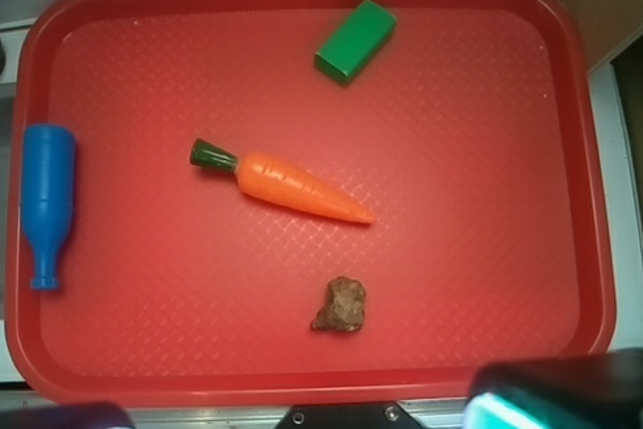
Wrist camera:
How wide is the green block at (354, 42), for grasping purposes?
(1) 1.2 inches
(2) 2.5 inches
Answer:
(1)
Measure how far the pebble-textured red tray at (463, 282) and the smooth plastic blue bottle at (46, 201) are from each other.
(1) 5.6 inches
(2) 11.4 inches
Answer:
(2)
